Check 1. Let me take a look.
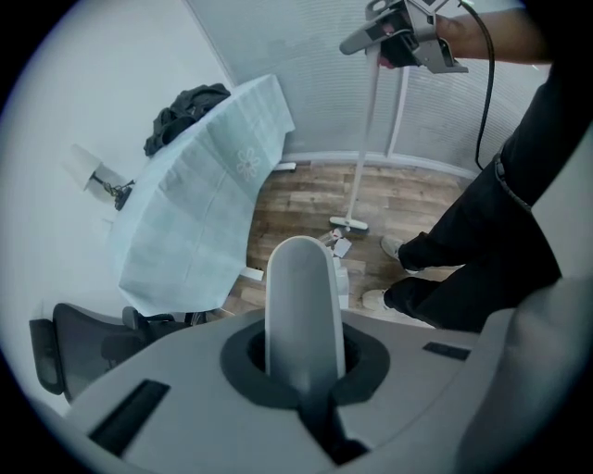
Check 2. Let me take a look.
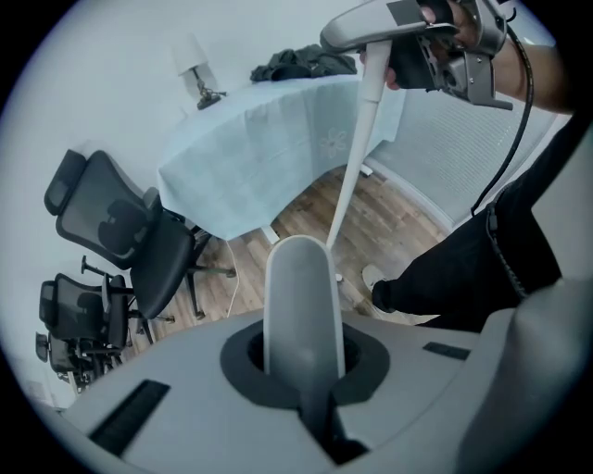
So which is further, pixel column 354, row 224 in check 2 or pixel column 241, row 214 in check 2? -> pixel column 354, row 224 in check 2
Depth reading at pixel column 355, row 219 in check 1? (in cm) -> 90.6 cm
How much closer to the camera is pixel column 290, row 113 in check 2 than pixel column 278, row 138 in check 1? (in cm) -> 42.9 cm
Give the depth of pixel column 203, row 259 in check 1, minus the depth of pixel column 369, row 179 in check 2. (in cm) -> -67.3 cm
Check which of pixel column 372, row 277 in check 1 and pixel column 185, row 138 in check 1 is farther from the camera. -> pixel column 372, row 277 in check 1
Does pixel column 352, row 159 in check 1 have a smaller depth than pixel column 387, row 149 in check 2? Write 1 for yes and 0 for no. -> 0
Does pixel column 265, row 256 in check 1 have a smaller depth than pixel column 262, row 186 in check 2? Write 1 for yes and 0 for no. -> 0
